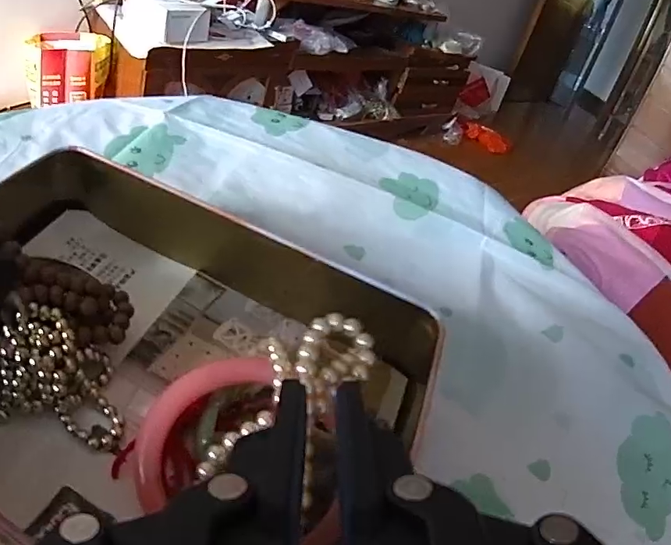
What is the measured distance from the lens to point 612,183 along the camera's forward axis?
867 mm

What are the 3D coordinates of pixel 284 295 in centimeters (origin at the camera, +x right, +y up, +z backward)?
(-2.3, -1.1, -21.8)

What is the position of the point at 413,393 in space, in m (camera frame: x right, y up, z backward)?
(0.033, -0.050, -0.194)

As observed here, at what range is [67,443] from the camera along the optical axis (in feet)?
0.484

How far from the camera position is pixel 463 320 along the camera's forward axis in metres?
0.257

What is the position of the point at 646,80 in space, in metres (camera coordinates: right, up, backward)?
(1.989, 1.212, -2.395)

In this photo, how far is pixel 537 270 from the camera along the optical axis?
30.4cm

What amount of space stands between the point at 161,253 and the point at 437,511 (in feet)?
0.641

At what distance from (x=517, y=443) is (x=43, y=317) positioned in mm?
212

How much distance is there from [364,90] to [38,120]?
1.525 metres

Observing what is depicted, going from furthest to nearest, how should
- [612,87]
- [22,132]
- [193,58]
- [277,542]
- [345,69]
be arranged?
1. [612,87]
2. [345,69]
3. [193,58]
4. [22,132]
5. [277,542]

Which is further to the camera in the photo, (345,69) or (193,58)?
(345,69)

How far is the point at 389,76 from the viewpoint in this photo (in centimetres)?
166.5

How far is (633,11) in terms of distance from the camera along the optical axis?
3365 millimetres

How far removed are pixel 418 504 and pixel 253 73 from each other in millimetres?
1315

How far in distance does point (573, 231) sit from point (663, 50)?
2924 millimetres

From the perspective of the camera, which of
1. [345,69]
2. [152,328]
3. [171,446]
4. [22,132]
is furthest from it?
[345,69]

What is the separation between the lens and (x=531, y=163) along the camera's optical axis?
7.582 ft

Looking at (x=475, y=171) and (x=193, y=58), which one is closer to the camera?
(x=193, y=58)

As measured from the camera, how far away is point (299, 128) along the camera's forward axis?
0.357 metres

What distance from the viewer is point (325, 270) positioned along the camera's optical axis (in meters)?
0.198

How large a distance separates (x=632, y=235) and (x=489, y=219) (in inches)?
11.72

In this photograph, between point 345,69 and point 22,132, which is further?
point 345,69
